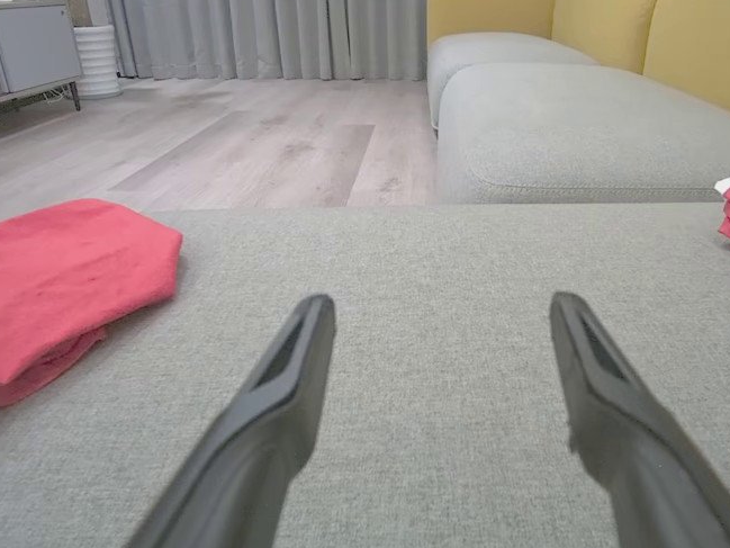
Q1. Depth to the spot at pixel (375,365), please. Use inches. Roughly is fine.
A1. 11 inches or so.

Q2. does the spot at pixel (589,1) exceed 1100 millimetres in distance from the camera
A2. yes

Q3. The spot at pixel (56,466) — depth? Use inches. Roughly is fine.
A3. Around 9 inches.

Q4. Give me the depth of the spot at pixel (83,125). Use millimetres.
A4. 2536 millimetres.

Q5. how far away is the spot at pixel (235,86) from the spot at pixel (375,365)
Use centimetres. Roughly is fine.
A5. Estimated: 340 centimetres.

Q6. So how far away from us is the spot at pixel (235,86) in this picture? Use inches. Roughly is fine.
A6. It's 133 inches away.

